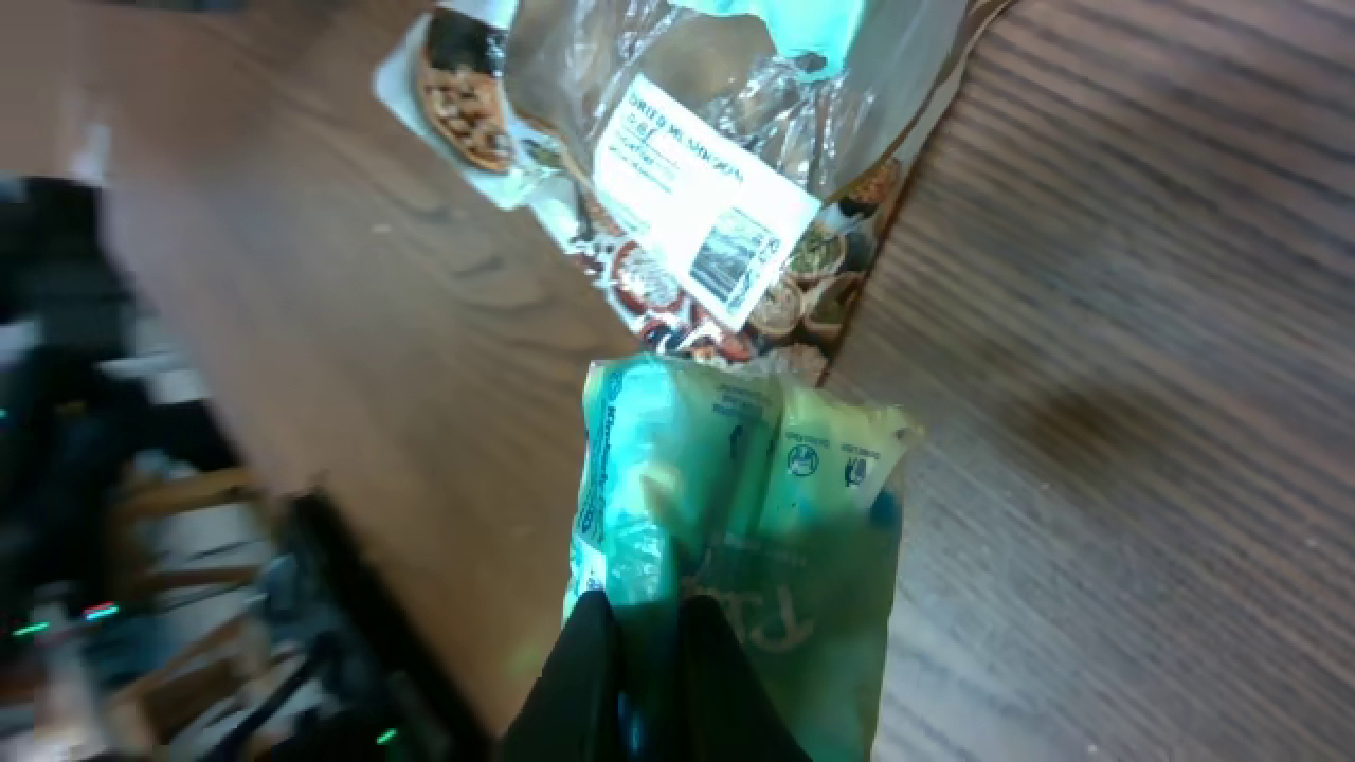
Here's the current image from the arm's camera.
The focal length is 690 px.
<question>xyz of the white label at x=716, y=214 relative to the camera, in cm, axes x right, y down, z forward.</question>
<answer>(1.0, -3.5, 14.8)</answer>
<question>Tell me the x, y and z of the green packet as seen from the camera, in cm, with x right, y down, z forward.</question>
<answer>(1.0, 1.5, 9.4)</answer>
